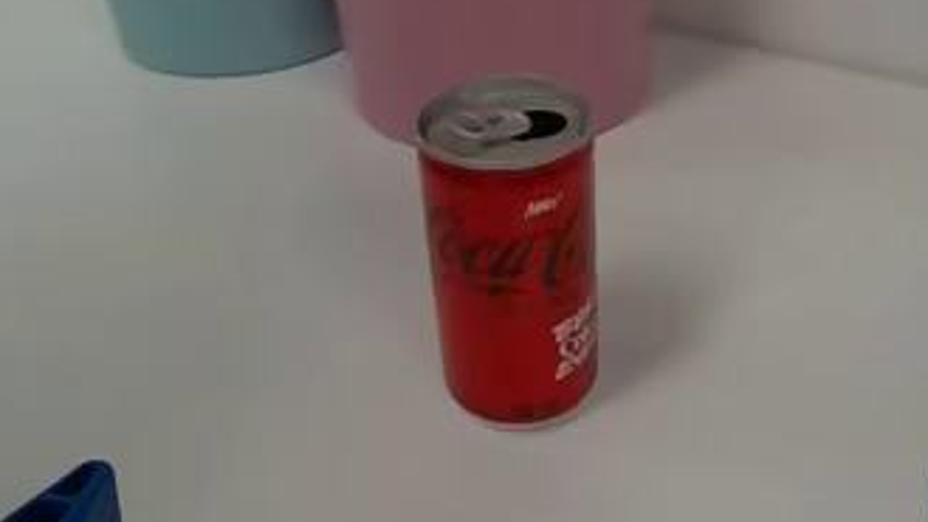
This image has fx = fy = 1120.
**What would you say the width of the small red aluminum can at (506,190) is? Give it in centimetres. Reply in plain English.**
The small red aluminum can at (506,190) has a width of 4.9 centimetres.

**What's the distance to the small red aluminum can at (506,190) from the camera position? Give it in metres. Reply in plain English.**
From where the picture was taken, the small red aluminum can at (506,190) is about 0.307 metres away.

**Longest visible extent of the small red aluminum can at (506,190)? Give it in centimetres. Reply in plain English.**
The longest measurement of the small red aluminum can at (506,190) is around 11.0 centimetres.

